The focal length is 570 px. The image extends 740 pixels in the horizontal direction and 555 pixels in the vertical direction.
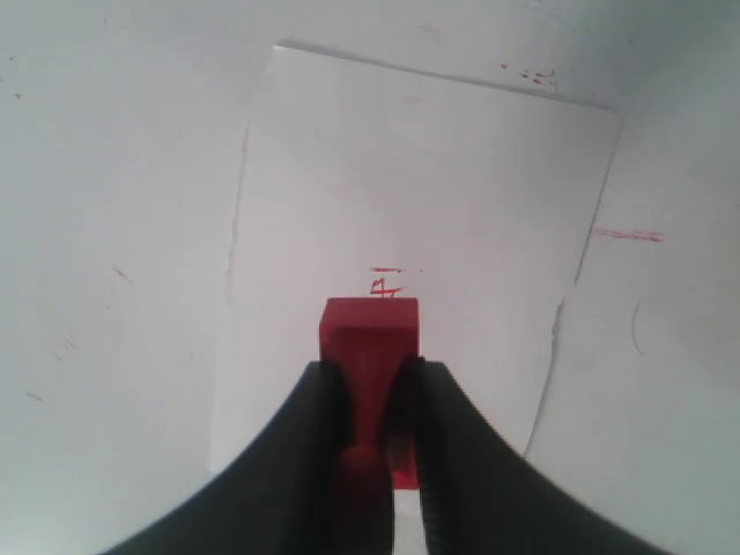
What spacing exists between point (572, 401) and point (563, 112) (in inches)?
3.55

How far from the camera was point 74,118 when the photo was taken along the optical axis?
0.610 feet

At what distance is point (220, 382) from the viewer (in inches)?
7.73

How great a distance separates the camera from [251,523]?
65 mm

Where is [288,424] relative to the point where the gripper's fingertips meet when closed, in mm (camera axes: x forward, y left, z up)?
(-32, 14, 5)

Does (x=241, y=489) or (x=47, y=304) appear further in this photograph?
(x=47, y=304)

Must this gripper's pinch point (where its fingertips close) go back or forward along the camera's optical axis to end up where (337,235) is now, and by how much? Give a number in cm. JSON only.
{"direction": "forward", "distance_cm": 6.0}

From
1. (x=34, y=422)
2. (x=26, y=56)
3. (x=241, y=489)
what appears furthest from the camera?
(x=34, y=422)

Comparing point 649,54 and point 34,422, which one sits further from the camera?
point 34,422

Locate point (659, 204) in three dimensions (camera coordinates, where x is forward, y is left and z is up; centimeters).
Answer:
(16.7, -8.5, 1.4)

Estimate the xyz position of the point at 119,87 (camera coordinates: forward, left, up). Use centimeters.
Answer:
(18.1, 7.8, 5.2)

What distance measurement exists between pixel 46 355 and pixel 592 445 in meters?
0.190

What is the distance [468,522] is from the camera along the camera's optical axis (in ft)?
0.210

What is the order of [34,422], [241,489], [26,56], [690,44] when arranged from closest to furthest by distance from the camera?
[241,489] → [690,44] → [26,56] → [34,422]

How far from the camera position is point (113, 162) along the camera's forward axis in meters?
0.186

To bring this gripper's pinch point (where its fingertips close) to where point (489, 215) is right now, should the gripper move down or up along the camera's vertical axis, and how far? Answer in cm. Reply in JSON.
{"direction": "up", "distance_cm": 4.3}

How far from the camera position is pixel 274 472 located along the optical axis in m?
0.077

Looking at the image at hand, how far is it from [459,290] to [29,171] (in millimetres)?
148

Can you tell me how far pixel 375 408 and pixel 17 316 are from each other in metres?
0.163

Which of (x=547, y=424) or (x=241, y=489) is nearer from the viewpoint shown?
(x=241, y=489)

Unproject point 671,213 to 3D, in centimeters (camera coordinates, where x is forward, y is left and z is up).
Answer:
(16.7, -8.8, 1.1)

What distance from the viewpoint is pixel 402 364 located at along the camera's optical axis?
109 millimetres

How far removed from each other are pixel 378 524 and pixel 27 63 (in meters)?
0.178

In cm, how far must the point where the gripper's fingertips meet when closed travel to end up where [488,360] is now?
7.3

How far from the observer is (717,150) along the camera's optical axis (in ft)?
0.533

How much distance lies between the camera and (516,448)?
18.8 cm

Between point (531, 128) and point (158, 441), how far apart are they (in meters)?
0.165
